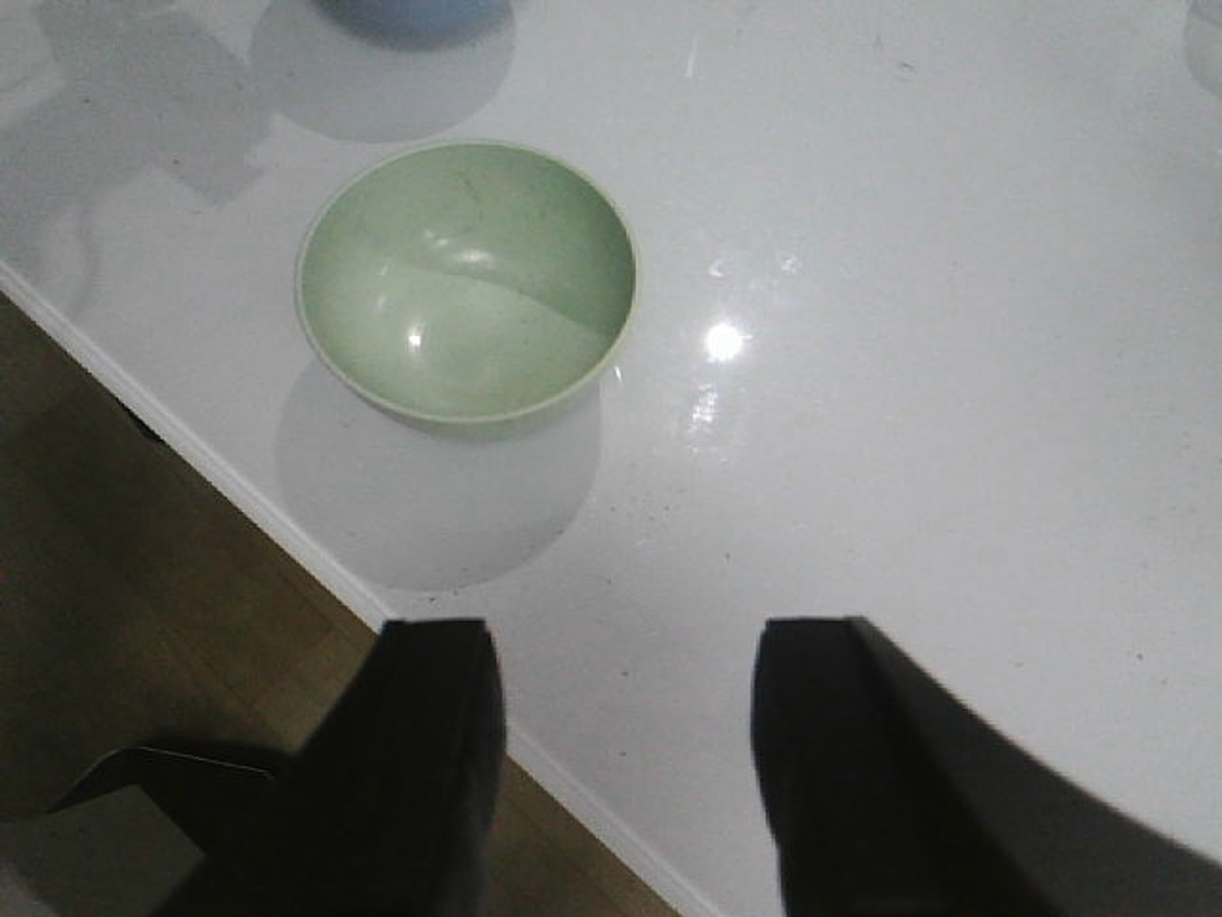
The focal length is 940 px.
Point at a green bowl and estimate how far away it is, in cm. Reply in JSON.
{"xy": [468, 272], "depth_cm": 43.9}
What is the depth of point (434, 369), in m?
0.416
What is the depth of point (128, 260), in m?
0.434
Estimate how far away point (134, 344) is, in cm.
41.6
